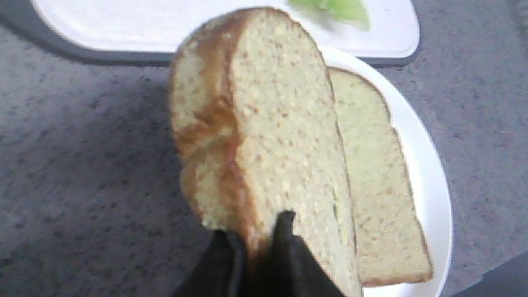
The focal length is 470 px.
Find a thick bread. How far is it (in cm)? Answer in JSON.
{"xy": [392, 251], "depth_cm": 29.4}
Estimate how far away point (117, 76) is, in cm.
24.8
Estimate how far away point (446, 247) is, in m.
0.329
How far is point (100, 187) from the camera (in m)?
0.226
